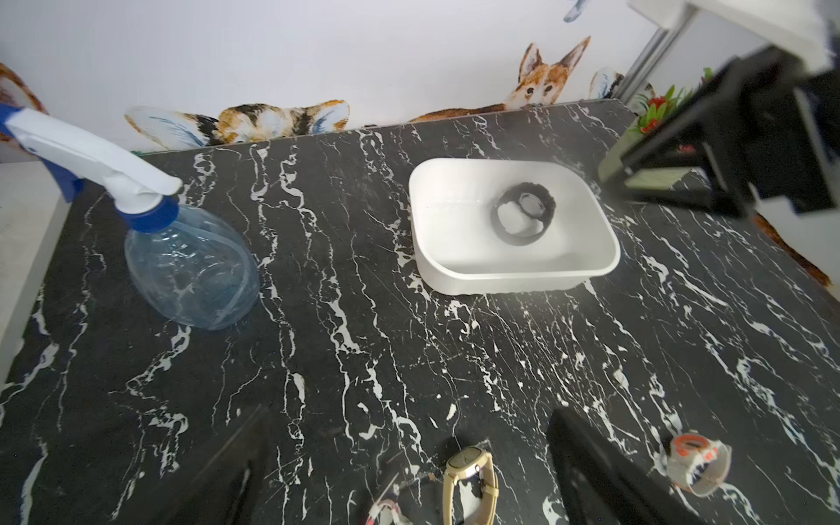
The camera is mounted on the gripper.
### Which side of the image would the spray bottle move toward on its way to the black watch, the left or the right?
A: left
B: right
B: right

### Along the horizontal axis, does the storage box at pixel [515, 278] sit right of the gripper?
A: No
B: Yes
B: Yes

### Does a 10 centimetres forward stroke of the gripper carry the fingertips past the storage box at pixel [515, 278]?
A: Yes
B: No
B: No

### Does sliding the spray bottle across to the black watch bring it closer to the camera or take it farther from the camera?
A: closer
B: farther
B: farther

